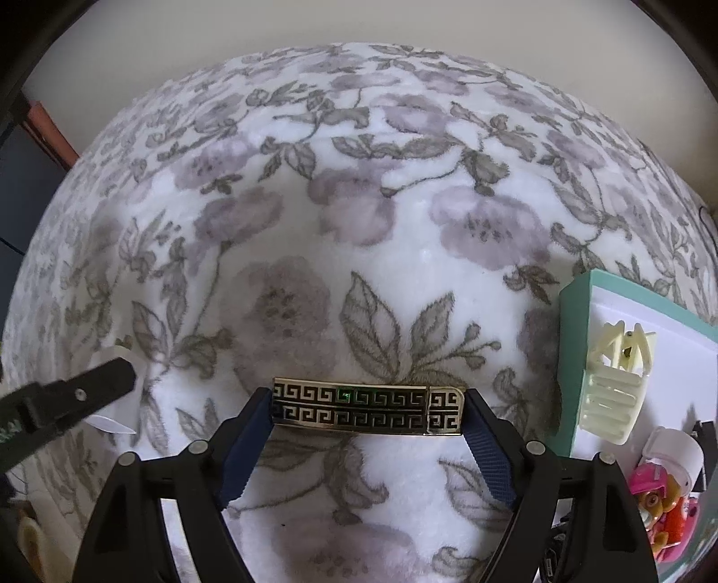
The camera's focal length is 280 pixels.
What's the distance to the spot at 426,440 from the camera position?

0.114 meters

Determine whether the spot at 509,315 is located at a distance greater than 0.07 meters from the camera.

Yes

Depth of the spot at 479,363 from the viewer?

0.121 meters

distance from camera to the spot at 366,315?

0.131 meters

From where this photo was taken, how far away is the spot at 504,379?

0.118 meters

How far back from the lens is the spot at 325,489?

0.110 meters

